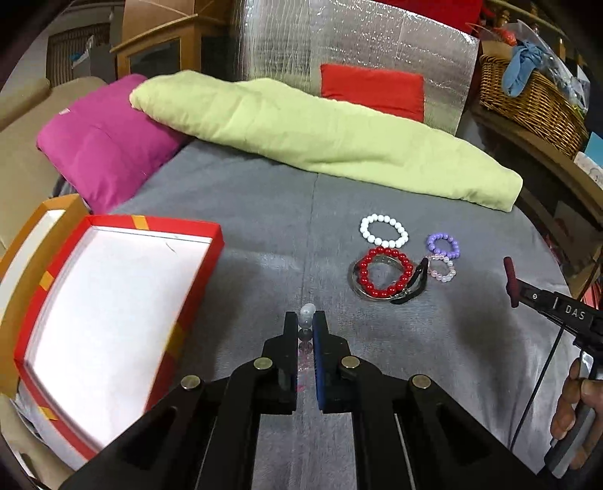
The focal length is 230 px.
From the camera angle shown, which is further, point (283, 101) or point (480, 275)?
point (283, 101)

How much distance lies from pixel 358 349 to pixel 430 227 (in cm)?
23.1

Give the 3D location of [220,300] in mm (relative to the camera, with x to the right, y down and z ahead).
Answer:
(-77, 39, 209)

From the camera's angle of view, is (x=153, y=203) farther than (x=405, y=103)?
No

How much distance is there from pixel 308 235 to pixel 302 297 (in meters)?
0.09

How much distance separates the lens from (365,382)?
0.211 ft

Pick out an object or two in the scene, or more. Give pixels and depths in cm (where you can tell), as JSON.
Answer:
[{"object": "long green pillow", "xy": [320, 140], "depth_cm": 35.4}, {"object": "white bracelet", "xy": [383, 231]}, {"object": "magenta cushion", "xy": [102, 147]}, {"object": "wicker basket", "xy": [528, 98]}, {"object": "red bracelet", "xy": [384, 272]}, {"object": "black band", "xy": [413, 288]}]

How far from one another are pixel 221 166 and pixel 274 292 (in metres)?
0.28

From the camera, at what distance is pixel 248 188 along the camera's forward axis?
0.34 meters

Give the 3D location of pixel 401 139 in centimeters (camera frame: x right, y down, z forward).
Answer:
(19.8, -23.7, 38.5)

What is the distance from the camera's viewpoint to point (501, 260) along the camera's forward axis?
28.0 centimetres

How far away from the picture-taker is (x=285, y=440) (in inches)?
5.17

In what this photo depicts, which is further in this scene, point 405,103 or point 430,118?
point 430,118

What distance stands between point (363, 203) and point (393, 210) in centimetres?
4.9

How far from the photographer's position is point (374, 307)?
21.5 cm

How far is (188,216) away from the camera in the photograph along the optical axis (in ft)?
0.94

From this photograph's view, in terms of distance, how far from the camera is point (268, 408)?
0.06 metres

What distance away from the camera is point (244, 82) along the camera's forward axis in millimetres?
508
